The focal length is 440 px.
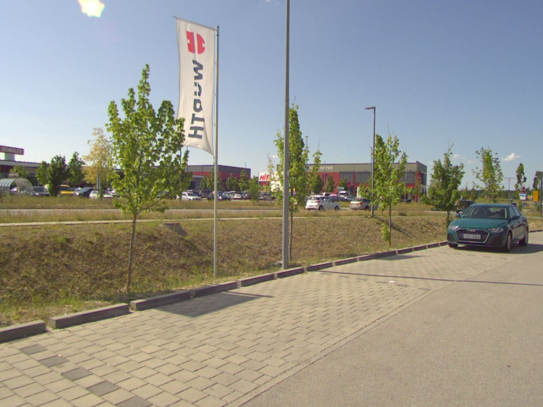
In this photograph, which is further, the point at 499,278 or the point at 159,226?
the point at 159,226

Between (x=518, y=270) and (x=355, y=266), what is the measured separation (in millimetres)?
3456

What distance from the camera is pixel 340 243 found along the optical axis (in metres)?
22.2

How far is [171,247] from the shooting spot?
47.5 ft

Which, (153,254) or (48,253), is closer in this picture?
(48,253)

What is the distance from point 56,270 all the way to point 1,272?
131 cm

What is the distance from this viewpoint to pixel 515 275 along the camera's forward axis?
897cm

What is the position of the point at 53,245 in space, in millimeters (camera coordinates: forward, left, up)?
(11838, 6105, -1139)

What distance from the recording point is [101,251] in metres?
12.6

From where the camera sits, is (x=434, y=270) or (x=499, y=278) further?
(x=434, y=270)

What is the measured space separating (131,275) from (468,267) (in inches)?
348

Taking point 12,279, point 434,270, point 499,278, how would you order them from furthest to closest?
point 12,279, point 434,270, point 499,278

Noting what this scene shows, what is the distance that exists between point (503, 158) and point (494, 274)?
25.5 m

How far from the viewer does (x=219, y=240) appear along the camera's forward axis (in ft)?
54.3

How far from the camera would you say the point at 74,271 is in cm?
1147

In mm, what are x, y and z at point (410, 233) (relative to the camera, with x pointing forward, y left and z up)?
(29316, -9069, -1860)

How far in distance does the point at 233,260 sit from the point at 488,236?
8.26 metres

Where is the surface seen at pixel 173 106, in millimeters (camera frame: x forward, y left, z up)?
(10989, 2525, 2405)

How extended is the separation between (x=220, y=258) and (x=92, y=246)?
458 cm

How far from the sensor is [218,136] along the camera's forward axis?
14059 mm

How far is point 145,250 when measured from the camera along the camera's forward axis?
13.6 metres

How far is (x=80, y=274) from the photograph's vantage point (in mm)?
11521

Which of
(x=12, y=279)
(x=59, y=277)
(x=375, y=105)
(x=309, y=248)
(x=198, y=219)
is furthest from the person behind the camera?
(x=375, y=105)
